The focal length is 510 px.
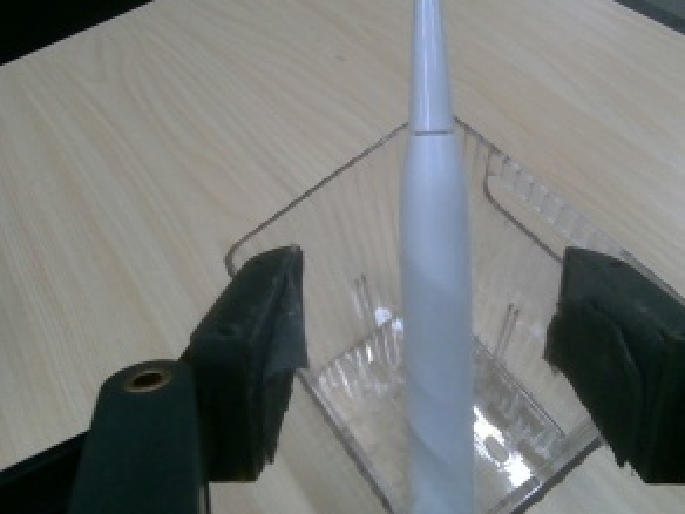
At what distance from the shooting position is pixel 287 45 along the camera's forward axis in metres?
0.408

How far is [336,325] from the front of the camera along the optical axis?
0.231m

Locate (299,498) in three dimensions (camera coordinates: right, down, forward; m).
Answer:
(-0.018, 0.104, 0.222)

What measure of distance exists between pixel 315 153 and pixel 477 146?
0.607 ft

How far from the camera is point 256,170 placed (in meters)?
0.335

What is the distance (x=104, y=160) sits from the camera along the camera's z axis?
359 mm

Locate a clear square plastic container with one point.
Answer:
[292,212]

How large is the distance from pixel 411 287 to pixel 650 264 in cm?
17.5

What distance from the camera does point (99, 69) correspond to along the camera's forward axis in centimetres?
42.1

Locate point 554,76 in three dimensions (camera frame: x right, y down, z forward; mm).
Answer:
(152, -130, 351)

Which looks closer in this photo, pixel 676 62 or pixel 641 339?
pixel 641 339

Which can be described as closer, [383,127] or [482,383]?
[482,383]

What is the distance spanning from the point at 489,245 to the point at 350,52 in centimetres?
25.9

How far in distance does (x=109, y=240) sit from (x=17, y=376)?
0.285ft

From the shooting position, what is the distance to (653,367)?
0.223 feet

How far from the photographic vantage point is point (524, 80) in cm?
35.2

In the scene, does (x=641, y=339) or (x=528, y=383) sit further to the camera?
(x=528, y=383)

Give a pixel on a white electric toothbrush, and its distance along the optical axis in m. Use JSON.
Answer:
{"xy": [435, 259], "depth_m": 0.157}

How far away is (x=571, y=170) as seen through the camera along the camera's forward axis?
0.994 ft
